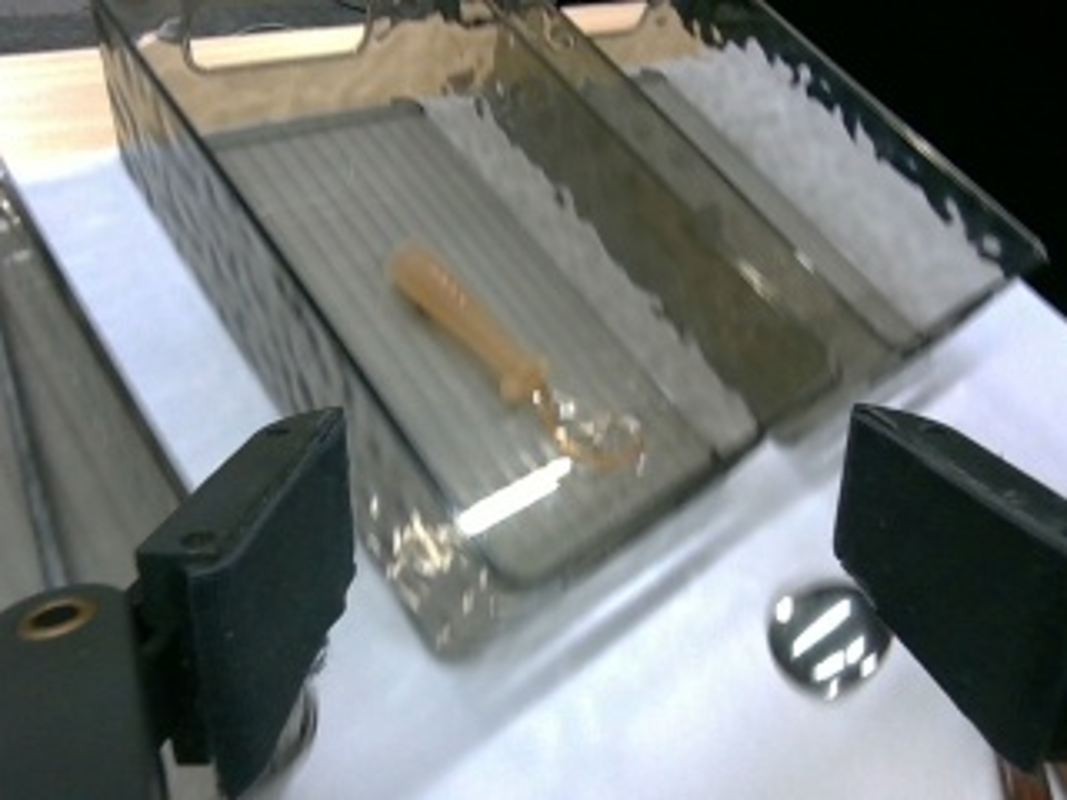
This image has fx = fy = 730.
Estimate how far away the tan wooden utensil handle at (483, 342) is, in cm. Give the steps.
Real size ≈ 8.3 cm
Opposite edges: (395, 254), (535, 393)
Size in the image = sqrt((535 - 395)^2 + (393 - 254)^2) = 197 px
Depth = focal length * real size / size in the image = 730 * 8.3 / 197 = 30.8 cm
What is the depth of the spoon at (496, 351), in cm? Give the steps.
Real size ≈ 13.0 cm
Opposite edges: (391, 264), (632, 464)
Size in the image = sqrt((632 - 391)^2 + (464 - 264)^2) = 313 px
Depth = focal length * real size / size in the image = 730 * 13.0 / 313 = 30.3 cm
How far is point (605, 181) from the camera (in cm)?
30.4
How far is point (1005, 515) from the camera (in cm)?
7.3
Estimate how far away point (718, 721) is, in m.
0.248
